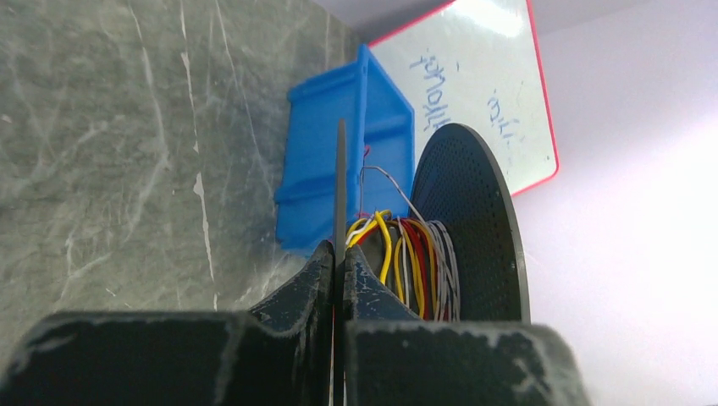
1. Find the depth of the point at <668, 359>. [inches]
27.4 in.
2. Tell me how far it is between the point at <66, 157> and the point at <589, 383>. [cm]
Looks like 95.2 cm.
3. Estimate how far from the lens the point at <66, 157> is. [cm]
The point at <66, 157> sits about 24.7 cm away.
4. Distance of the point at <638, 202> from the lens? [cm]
Maybe 70.8 cm.
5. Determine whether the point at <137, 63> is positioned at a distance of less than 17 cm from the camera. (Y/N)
N
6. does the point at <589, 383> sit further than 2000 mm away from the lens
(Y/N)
N
